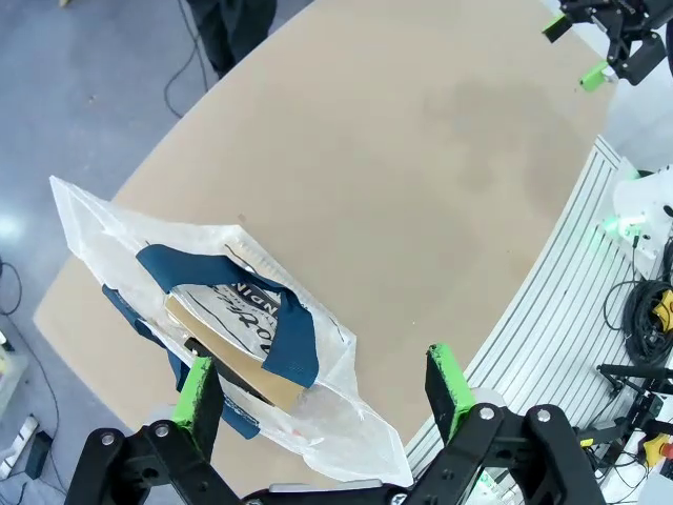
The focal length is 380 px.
Taking point (x=229, y=182) as the reference, point (x=108, y=102) is farther away by 86 centimeters.
Point (x=59, y=62) lies at roughly 141 centimeters from the camera.
The distance from point (x=44, y=372) to point (x=108, y=102) is 125 centimeters.
